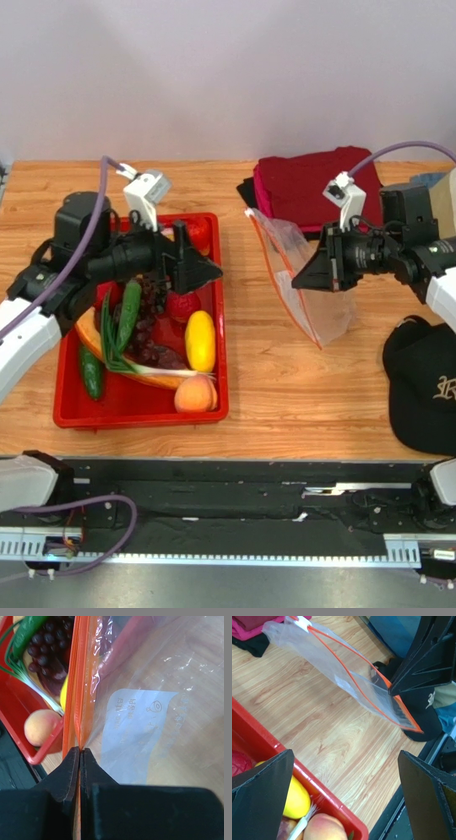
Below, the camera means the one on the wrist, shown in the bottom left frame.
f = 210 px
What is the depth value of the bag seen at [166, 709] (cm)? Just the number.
33.6
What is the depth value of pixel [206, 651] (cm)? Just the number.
31.5
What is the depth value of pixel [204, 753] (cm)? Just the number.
31.1
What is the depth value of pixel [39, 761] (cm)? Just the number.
35.0
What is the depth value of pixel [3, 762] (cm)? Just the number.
50.0
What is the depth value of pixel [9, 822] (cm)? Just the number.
2.9
